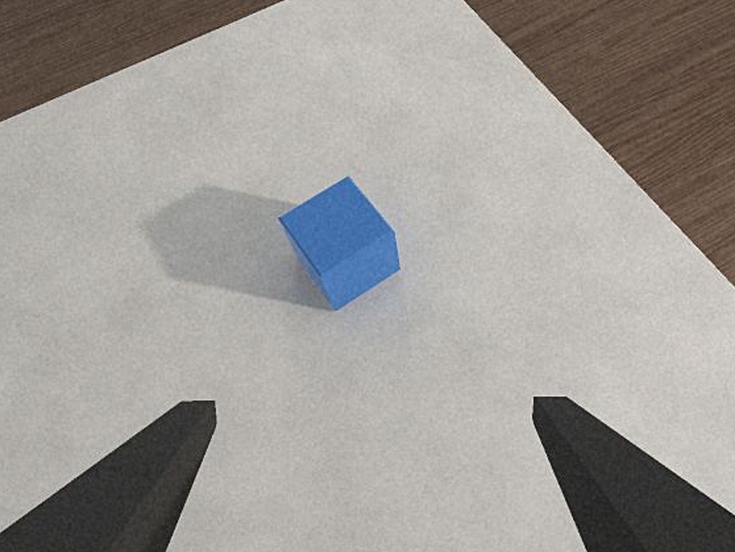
Q1. Estimate the camera's range to pixel [295, 420].
A1. 0.348 m.

Q2. i need the depth for the block seen at [341, 241]
A2. 0.340 m.

Q3. Roughly how far is the block seen at [341, 241] from pixel [291, 216] in the actual scene?
A3. 0.038 m.

Q4. What's the camera depth reading for pixel [291, 216]?
A4. 0.352 m.

